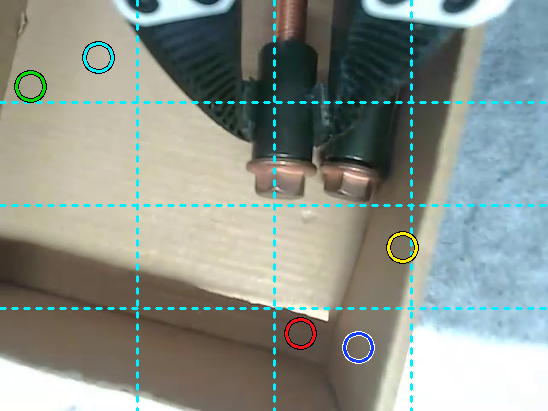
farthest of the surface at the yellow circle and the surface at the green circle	the surface at the green circle
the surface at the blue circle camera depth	0.107 meters
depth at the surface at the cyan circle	0.148 meters
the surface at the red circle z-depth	0.139 meters
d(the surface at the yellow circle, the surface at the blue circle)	0.032 meters
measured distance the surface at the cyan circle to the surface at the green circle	0.029 meters
